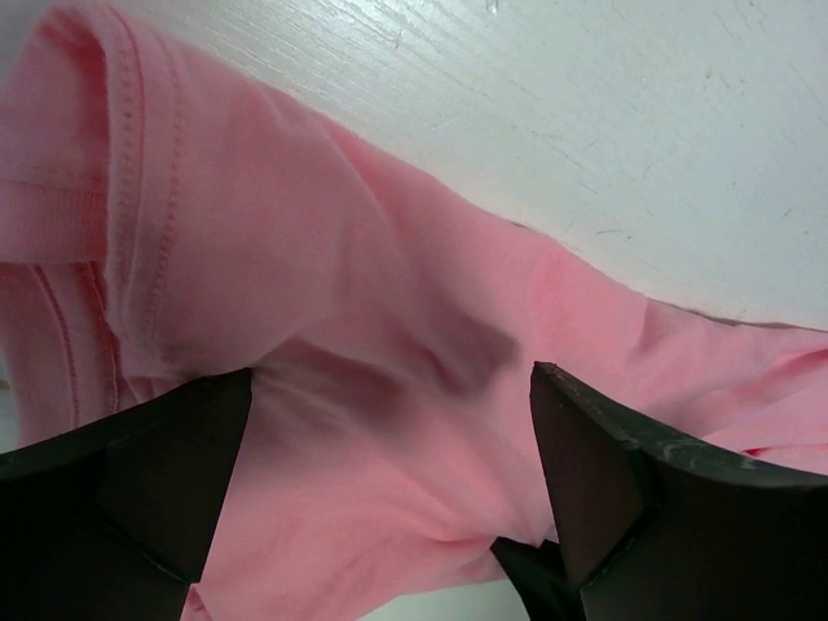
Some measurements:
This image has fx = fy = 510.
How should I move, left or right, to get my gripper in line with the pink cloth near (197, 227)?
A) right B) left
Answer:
B)
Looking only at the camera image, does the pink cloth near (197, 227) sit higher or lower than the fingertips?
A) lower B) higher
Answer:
B)
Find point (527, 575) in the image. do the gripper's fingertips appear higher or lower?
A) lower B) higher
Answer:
B)
